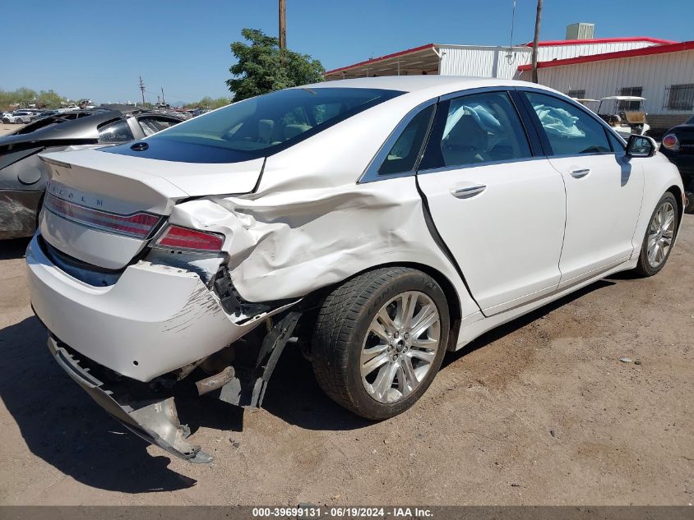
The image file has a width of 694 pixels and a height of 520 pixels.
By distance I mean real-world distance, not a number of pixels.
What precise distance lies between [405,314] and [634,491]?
1.26 m

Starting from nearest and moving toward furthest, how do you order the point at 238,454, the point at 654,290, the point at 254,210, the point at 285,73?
the point at 254,210, the point at 238,454, the point at 654,290, the point at 285,73

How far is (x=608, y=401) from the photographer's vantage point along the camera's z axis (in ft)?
9.81

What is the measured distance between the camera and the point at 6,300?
442cm

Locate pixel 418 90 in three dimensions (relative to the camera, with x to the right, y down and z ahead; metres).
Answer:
(0.39, -0.92, 2.90)

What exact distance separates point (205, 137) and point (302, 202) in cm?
100

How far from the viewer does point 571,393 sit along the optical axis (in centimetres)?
307

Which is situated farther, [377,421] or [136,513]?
[377,421]

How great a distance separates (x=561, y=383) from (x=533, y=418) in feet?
1.50

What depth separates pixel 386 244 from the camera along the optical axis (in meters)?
2.56

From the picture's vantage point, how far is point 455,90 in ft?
9.96

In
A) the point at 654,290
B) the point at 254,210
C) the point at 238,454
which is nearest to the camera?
the point at 254,210

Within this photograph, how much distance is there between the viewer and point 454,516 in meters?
2.19

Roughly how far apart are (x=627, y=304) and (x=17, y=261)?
5.79 metres

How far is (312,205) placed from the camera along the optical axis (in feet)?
7.58

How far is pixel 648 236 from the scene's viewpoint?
14.9ft

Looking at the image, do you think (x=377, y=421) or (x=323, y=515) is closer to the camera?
(x=323, y=515)

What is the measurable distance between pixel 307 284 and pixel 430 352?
909 mm

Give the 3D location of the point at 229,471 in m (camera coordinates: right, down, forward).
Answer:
(-0.54, 0.98, 2.47)

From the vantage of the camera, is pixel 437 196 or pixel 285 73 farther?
pixel 285 73

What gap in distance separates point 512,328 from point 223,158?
99.7 inches

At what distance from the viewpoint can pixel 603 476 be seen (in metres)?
2.41

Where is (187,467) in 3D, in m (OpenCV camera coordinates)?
(-0.75, 0.97, 2.50)
